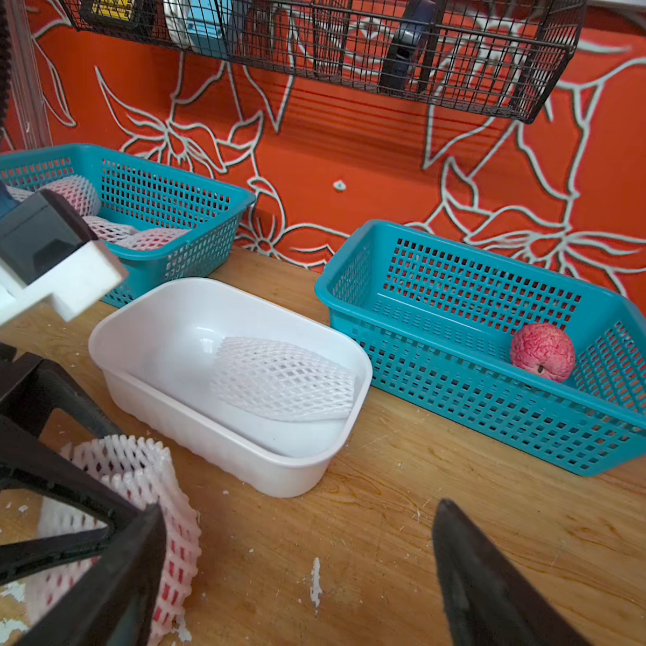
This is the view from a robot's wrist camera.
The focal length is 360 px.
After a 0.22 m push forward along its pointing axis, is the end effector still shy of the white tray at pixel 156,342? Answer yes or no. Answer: yes
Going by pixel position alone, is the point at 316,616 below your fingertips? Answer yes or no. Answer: yes
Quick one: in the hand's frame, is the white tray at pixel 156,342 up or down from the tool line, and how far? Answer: 0.120 m down
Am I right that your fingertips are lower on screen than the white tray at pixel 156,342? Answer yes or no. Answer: yes
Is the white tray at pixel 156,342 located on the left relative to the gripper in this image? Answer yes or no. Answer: yes
